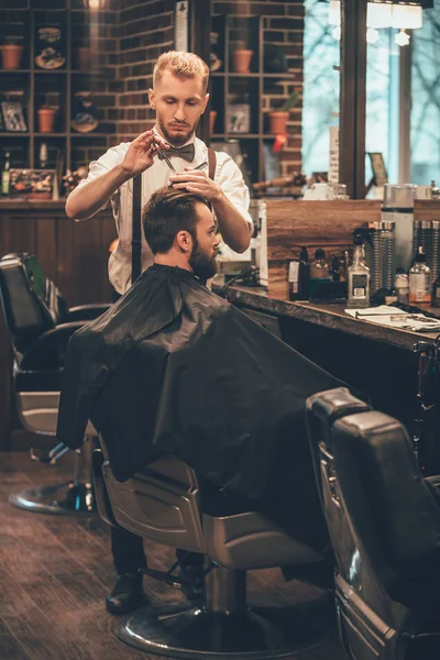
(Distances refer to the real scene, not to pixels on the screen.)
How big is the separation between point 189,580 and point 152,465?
51cm

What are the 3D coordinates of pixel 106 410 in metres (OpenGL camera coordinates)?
(-0.27, -0.19, -2.65)

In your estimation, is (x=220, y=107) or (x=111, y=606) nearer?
(x=111, y=606)

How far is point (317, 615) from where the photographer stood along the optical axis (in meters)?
3.10

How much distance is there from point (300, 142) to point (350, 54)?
2.78 m

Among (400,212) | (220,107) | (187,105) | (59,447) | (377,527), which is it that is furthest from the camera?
(220,107)

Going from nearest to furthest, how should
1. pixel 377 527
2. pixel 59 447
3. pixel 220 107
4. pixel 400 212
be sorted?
pixel 377 527 → pixel 400 212 → pixel 59 447 → pixel 220 107

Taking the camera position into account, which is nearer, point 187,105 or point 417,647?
point 417,647

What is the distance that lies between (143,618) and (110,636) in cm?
12

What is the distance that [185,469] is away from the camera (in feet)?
8.46

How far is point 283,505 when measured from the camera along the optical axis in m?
2.51

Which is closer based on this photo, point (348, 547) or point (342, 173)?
point (348, 547)

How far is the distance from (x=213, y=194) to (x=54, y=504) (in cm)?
191

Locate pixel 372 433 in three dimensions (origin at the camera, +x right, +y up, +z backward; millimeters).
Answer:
(228, -156, -1666)

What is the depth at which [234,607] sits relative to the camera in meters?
2.94

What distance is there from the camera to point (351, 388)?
2.56 m

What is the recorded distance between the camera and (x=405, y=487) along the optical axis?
1684mm

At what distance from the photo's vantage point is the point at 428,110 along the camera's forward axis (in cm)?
852

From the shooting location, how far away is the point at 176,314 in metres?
2.67

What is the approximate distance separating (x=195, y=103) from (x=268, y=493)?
1.14m

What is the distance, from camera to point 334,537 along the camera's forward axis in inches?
75.2

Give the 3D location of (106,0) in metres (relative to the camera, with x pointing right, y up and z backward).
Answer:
(-0.73, 2.11, -7.13)

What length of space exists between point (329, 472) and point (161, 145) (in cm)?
132
